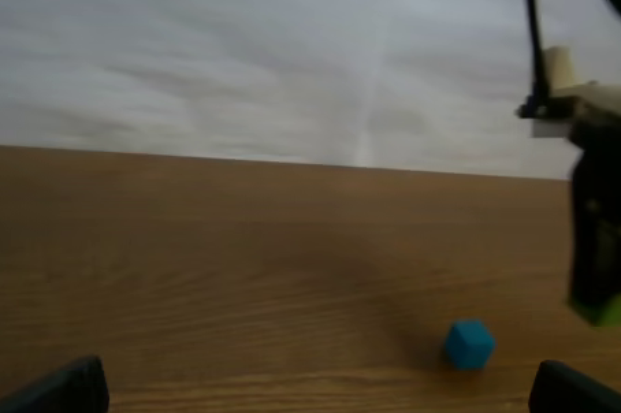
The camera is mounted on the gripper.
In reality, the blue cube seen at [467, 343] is 1.6 inches wide.
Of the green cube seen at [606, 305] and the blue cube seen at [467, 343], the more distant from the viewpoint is the blue cube.
